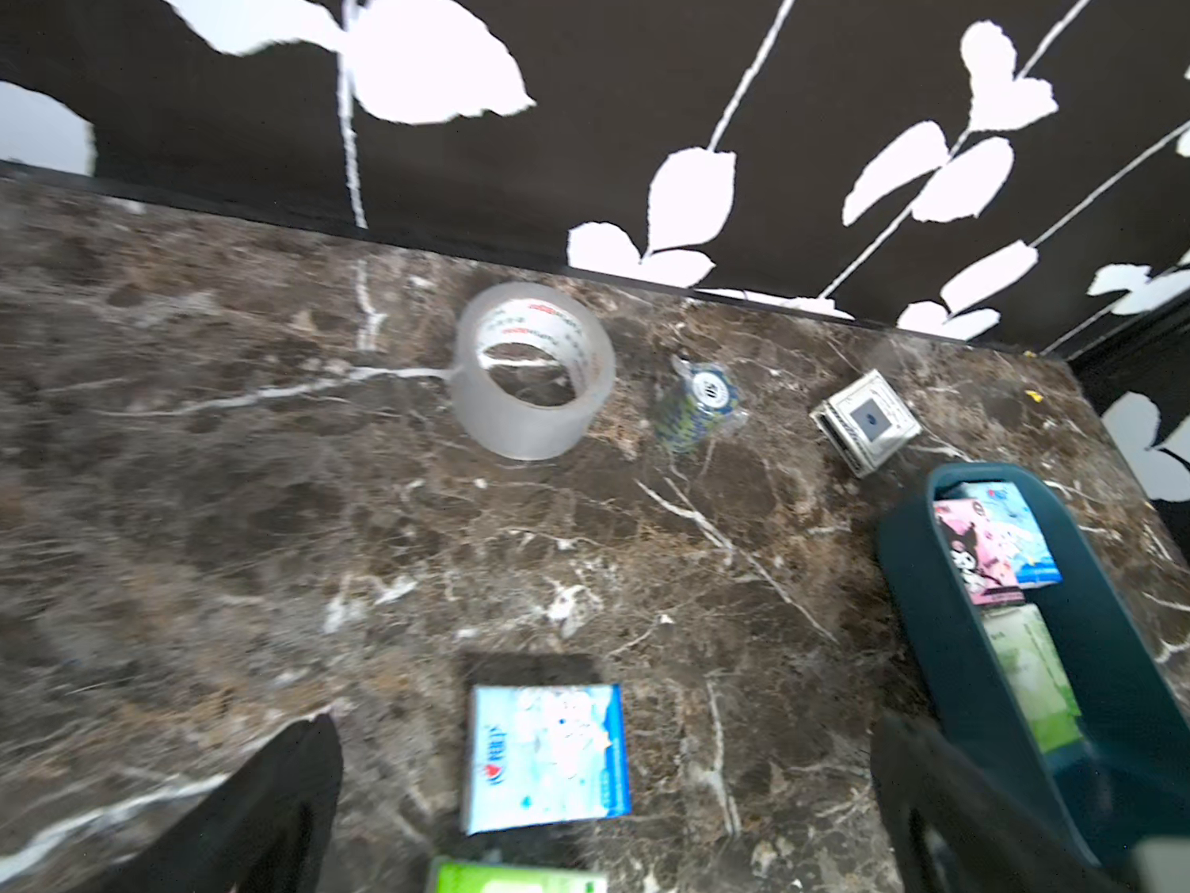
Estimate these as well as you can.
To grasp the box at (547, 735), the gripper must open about 7 cm.
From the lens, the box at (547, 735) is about 25 cm away.
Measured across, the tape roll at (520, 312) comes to 9 cm.
